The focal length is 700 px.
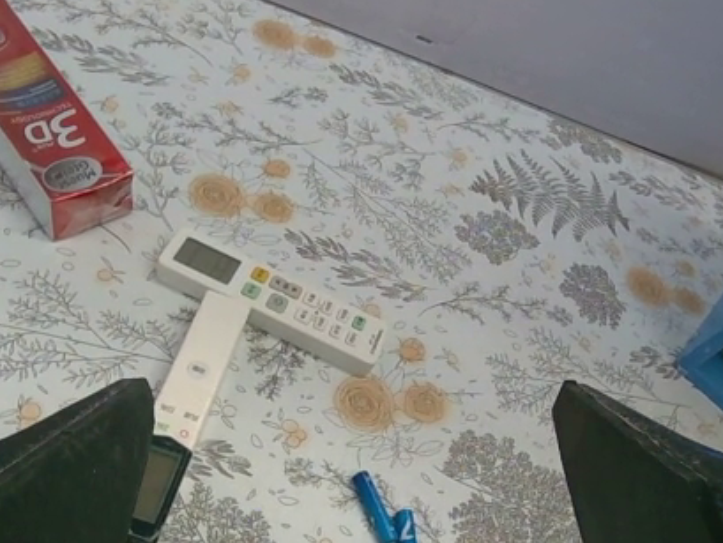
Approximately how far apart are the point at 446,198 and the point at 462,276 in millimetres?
77

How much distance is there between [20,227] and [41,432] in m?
0.36

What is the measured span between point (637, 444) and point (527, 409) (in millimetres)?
373

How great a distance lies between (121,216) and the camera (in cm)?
45.4

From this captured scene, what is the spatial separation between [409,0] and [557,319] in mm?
333

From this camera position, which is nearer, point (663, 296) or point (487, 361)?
point (487, 361)

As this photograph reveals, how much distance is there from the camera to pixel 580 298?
0.55 metres

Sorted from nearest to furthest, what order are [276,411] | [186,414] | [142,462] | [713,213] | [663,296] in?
1. [142,462]
2. [186,414]
3. [276,411]
4. [663,296]
5. [713,213]

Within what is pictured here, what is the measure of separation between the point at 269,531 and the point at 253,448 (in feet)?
0.16

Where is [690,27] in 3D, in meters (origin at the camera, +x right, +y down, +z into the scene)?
(0.293, -0.217, 0.628)

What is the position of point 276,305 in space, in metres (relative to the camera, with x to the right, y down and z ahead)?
(-0.053, 0.021, 0.430)

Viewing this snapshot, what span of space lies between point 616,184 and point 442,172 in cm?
18.1

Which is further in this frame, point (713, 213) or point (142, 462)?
point (713, 213)

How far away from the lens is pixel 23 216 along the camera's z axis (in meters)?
0.43

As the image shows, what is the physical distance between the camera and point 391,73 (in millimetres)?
640

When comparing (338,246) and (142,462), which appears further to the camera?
(338,246)

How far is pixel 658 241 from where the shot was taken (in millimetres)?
618

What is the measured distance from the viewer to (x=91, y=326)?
15.93 inches

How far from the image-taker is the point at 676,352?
1.783 ft

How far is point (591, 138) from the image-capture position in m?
0.68

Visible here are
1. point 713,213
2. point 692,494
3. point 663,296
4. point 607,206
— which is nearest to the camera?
point 692,494

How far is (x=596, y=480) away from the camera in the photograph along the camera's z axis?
0.12 meters

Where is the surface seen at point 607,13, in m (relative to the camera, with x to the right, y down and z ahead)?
(0.220, -0.231, 0.634)
